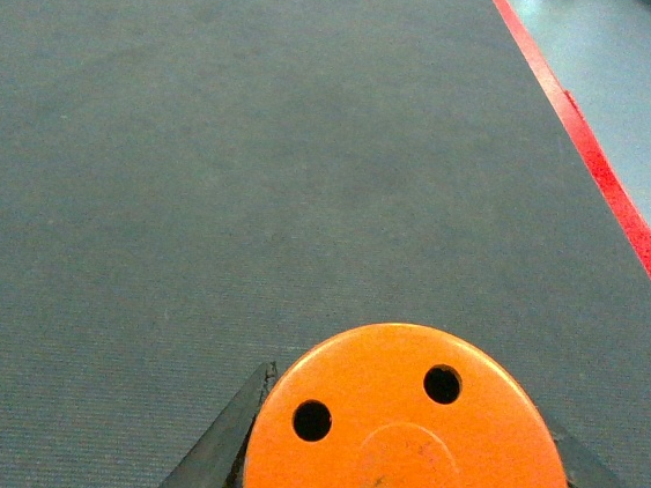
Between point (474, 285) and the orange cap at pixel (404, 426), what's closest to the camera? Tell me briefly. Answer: Closer: the orange cap at pixel (404, 426)
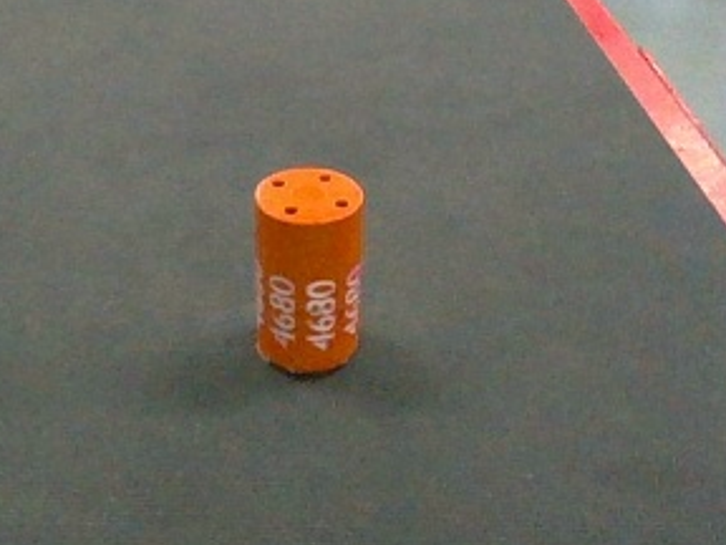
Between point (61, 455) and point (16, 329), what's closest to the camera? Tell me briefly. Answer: Closer: point (61, 455)
